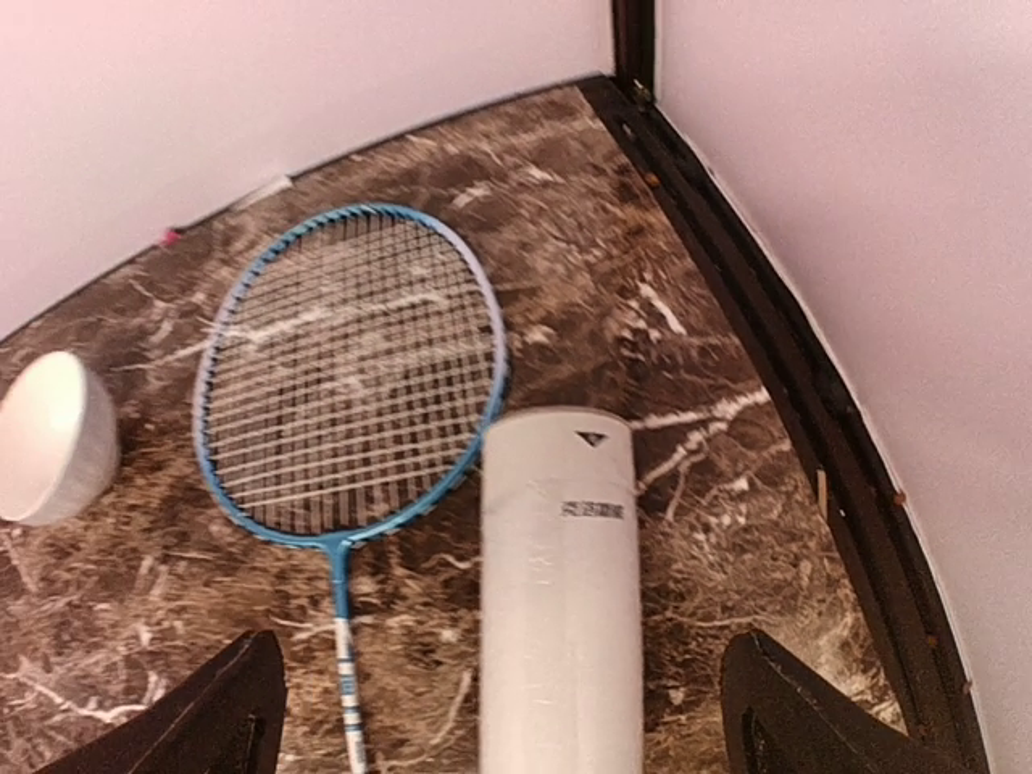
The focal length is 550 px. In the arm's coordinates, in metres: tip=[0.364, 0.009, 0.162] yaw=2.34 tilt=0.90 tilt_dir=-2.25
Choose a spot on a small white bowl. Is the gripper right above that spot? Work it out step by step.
Small white bowl: at (58, 428)
Going straight down, the gripper lands at: (547, 651)
Gap right in the picture ≈ -0.342 m
Gap up in the picture ≈ 0.115 m
Picture right, in the arm's axes = (cos(yaw), sin(yaw)) = (cos(2.34), sin(2.34)) = (-0.696, 0.718)
Picture up, in the arm's axes = (-sin(yaw), cos(yaw)) = (-0.718, -0.696)
Move = gap right × picture right + gap up × picture up = -0.342 × (-0.696, 0.718) + 0.115 × (-0.718, -0.696) = (0.155, -0.326) m
Goal = tip + move = (0.364, 0.009) + (0.155, -0.326) = (0.519, -0.317) m
Distance to move = √(0.155² + (-0.326)²) = 0.361 m
Lined up (within 0.02 m)? 0.361 ≥ 0.02, so no
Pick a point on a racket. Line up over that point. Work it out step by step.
Racket: at (349, 391)
Going straight down, the gripper lands at: (547, 651)
Gap right in the picture ≈ -0.115 m
Gap up in the picture ≈ 0.140 m
Picture right, in the arm's axes = (cos(yaw), sin(yaw)) = (cos(2.34), sin(2.34)) = (-0.696, 0.718)
Picture up, in the arm's axes = (-sin(yaw), cos(yaw)) = (-0.718, -0.696)
Move = gap right × picture right + gap up × picture up = -0.115 × (-0.696, 0.718) + 0.140 × (-0.718, -0.696) = (-0.020, -0.180) m
Goal = tip + move = (0.364, 0.009) + (-0.020, -0.180) = (0.344, -0.171) m
Distance to move = √((-0.020)² + (-0.180)²) = 0.181 m
Lined up to begin with (within 0.02 m)? 0.181 ≥ 0.02, so no
